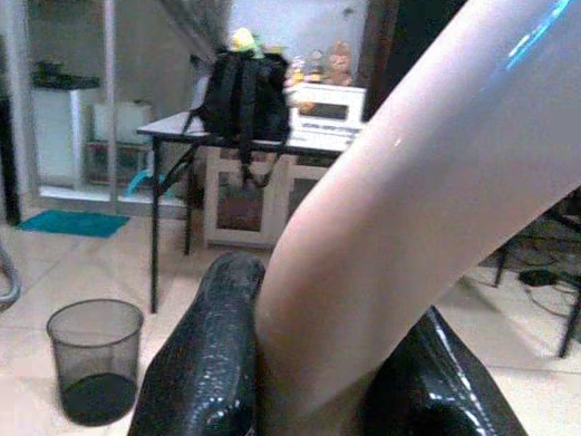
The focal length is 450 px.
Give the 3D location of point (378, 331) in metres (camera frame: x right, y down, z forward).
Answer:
(0.012, 0.015, 0.062)

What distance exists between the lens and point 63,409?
1060 millimetres

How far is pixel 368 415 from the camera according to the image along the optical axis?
2.75 inches

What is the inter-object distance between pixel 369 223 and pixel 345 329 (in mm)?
15

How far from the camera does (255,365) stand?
63mm

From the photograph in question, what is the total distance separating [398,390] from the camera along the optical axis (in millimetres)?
62

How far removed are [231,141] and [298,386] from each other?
1.251 m

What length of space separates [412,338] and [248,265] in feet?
0.091

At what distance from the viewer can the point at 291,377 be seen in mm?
64

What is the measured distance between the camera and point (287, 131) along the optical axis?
1.304 meters

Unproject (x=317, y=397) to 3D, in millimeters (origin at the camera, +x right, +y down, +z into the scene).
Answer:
(4, 26, 65)

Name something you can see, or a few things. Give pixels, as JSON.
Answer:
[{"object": "pale beige dustpan handle", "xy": [409, 189]}]

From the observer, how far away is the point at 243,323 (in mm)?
62

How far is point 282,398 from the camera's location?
6.6cm

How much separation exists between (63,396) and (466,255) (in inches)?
47.18
